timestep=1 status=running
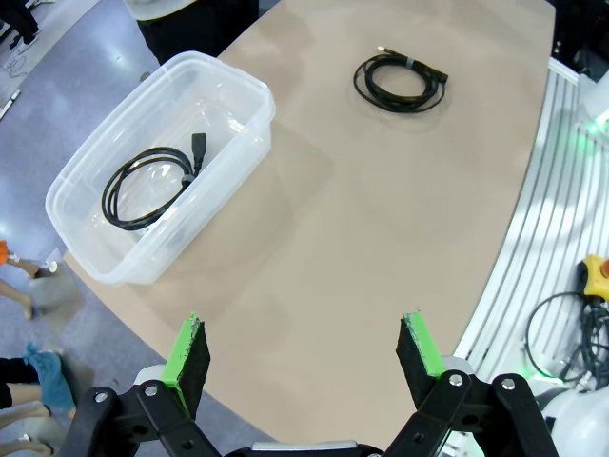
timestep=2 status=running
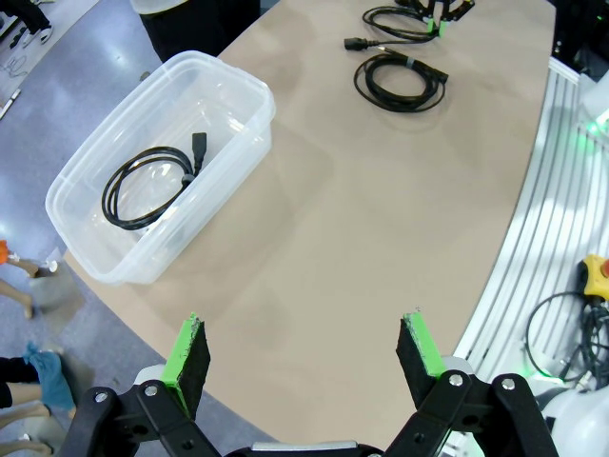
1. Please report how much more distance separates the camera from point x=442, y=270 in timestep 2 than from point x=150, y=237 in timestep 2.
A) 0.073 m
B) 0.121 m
A) 0.073 m
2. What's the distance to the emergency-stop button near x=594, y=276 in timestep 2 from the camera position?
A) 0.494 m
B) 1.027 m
A) 0.494 m
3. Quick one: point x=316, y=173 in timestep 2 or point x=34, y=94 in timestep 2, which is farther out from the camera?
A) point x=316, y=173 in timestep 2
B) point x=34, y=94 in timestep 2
B) point x=34, y=94 in timestep 2
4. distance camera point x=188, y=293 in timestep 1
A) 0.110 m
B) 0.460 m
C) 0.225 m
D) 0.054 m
B) 0.460 m
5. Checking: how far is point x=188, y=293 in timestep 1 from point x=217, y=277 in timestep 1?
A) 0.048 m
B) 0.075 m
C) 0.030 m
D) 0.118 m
A) 0.048 m
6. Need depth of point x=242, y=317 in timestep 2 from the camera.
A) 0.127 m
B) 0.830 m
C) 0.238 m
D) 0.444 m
D) 0.444 m
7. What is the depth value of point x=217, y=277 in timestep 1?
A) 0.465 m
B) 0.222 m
A) 0.465 m
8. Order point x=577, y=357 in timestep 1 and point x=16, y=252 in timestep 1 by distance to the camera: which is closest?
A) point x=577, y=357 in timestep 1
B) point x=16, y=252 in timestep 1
A) point x=577, y=357 in timestep 1
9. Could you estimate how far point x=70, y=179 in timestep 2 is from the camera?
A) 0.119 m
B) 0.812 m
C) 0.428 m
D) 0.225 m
C) 0.428 m
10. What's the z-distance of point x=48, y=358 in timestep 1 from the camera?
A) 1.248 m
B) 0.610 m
A) 1.248 m
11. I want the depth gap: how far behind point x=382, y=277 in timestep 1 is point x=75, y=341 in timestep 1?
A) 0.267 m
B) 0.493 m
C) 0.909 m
C) 0.909 m
